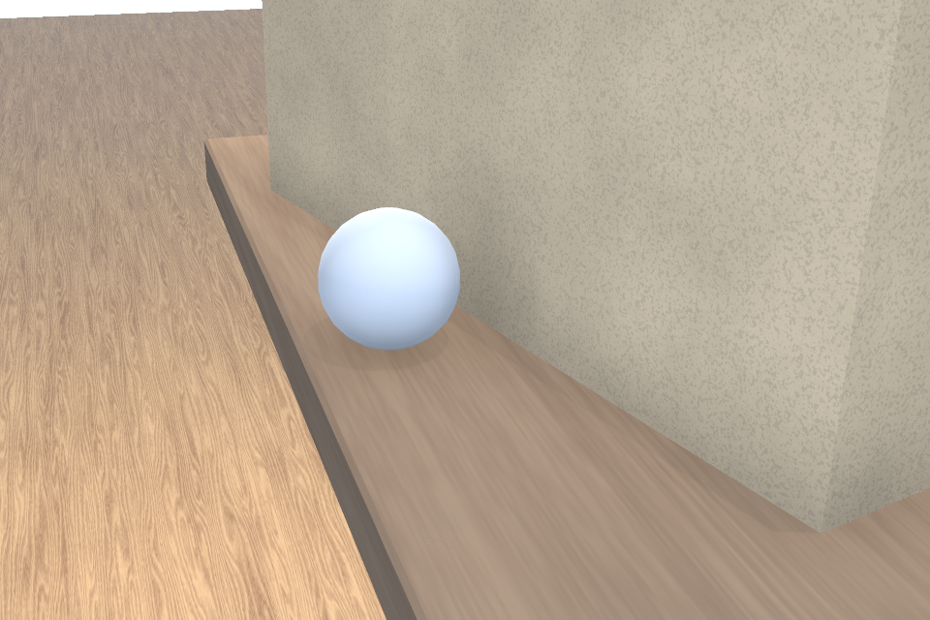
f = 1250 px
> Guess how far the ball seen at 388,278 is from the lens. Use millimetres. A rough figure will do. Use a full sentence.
In camera coordinates, the ball seen at 388,278 has a depth of 469 mm.
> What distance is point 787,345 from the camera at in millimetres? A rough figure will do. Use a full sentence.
The camera is separated from point 787,345 by 382 mm.
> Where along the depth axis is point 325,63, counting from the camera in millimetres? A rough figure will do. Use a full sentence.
Point 325,63 appears at a camera distance of 604 mm.
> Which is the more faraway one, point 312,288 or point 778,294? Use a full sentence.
Between point 312,288 and point 778,294, the one lying at greater depth is point 312,288.
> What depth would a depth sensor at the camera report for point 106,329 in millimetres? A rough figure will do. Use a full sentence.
Along the camera's viewing axis, point 106,329 is 2121 mm out.
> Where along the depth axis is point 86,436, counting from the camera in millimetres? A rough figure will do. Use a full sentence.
In this image, the depth of point 86,436 is roughly 1783 mm.
